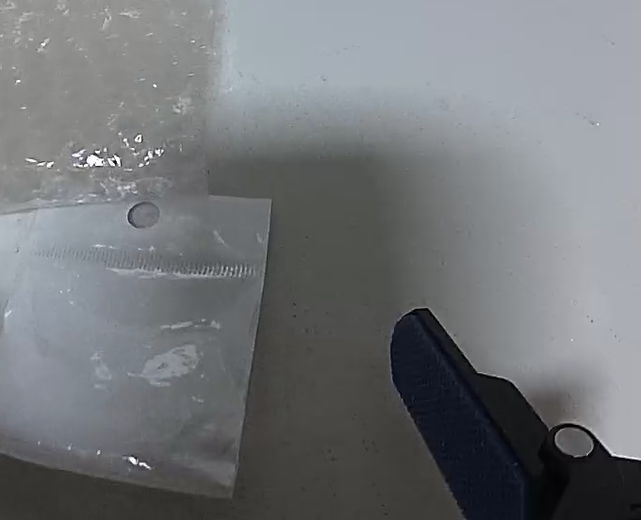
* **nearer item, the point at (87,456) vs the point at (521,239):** the point at (87,456)
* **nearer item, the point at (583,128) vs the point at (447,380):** the point at (447,380)
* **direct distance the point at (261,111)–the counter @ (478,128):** 6.4 centimeters
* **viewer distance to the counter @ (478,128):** 16.5 centimeters
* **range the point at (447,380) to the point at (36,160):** 11.8 centimeters
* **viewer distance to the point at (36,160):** 14.2 centimeters
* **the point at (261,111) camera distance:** 15.8 centimeters
